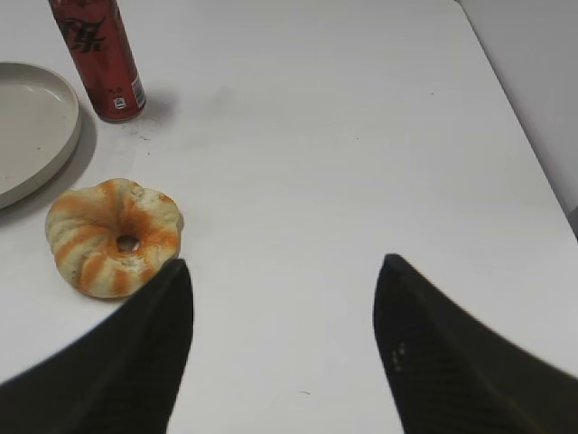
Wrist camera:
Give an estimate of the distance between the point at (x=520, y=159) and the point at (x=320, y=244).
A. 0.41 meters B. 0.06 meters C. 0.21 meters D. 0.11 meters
C
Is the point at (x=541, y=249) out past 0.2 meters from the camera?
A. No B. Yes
B
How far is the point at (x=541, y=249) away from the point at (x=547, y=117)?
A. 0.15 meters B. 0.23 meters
A
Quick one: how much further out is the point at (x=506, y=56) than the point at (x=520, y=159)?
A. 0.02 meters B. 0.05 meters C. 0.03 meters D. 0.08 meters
D
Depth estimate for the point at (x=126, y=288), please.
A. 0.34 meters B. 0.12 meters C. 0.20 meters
A
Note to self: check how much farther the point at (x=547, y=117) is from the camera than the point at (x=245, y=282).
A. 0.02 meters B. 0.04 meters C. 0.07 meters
C
